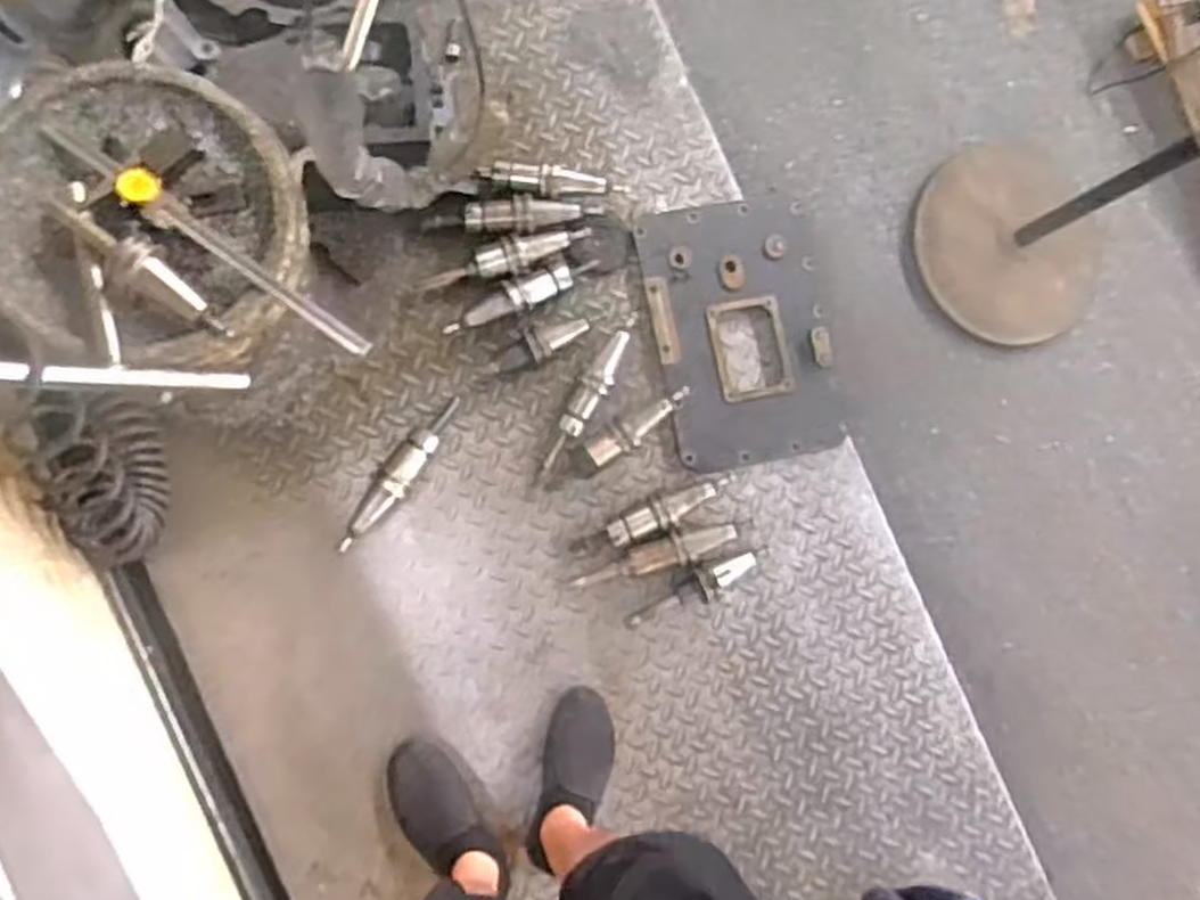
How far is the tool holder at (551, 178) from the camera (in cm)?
129.7
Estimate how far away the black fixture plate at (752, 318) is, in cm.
131.6
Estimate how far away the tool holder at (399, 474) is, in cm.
123.1
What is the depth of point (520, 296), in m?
1.251
